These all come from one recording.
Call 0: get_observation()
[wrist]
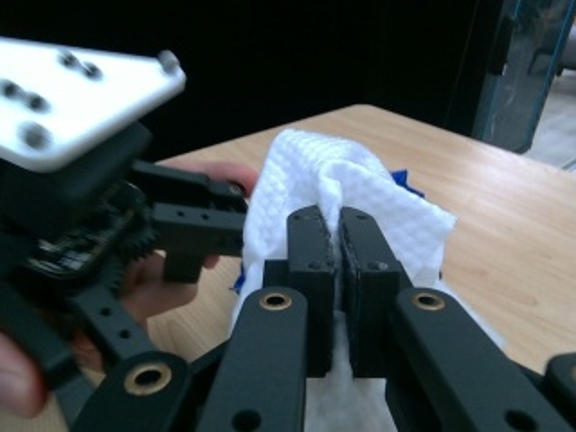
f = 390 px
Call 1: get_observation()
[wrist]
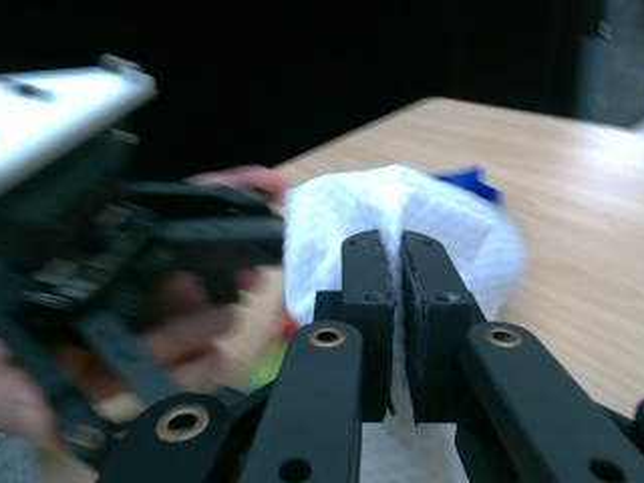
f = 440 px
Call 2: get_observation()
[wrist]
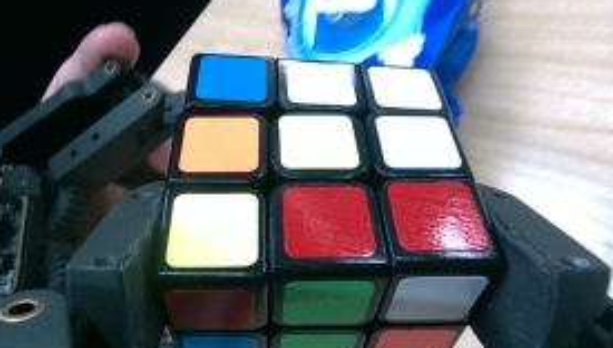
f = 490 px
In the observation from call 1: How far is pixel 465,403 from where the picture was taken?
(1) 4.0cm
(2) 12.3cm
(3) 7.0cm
3

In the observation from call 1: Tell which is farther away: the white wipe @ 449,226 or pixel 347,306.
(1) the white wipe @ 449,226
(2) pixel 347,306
1

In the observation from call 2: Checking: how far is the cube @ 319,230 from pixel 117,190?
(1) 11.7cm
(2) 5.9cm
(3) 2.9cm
1

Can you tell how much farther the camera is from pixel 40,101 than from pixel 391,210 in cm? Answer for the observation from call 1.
2.1cm

